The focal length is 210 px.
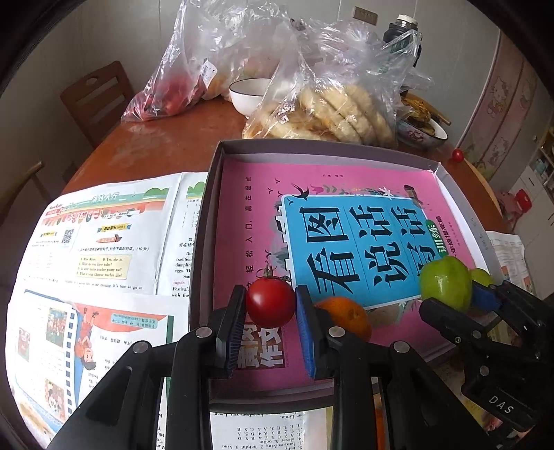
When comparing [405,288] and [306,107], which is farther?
[306,107]

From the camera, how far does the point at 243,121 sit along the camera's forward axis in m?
0.314

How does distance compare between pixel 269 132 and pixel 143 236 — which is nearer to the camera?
pixel 143 236

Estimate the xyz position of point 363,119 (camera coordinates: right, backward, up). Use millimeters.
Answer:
(104, -203, 134)

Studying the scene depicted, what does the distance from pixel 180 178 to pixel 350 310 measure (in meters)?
0.219

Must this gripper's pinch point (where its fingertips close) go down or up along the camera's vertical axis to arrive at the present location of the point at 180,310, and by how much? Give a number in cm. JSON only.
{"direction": "down", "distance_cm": 2.1}

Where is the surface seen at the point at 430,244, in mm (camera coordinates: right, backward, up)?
(165, -179, -9)

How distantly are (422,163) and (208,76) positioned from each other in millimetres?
386

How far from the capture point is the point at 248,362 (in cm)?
11.8

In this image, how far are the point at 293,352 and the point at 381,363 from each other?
7.3 cm

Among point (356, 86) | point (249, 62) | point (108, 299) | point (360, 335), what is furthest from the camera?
point (249, 62)

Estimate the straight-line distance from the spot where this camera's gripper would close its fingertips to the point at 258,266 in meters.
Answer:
0.032

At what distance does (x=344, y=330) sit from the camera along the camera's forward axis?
3.11 inches

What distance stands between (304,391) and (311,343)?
0.217 feet

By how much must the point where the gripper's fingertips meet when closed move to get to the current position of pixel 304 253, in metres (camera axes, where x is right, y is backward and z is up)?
(0.026, -0.037, 0.021)

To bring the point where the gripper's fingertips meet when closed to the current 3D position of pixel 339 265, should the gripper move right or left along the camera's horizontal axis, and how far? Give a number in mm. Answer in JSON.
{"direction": "right", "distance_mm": 54}

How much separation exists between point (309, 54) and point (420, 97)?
3.559 ft

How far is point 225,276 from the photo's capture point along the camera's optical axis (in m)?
0.151

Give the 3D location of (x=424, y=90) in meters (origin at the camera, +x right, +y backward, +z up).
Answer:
(0.257, -0.225, 0.247)

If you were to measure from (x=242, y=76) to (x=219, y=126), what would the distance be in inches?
4.49

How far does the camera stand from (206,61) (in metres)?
0.271

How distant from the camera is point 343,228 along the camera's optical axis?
18.3cm

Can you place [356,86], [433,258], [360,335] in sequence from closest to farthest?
[360,335] → [433,258] → [356,86]

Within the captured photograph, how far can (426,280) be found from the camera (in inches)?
4.78

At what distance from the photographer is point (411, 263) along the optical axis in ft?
0.542

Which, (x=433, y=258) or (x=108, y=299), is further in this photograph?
(x=433, y=258)

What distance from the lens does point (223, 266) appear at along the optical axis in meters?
0.155
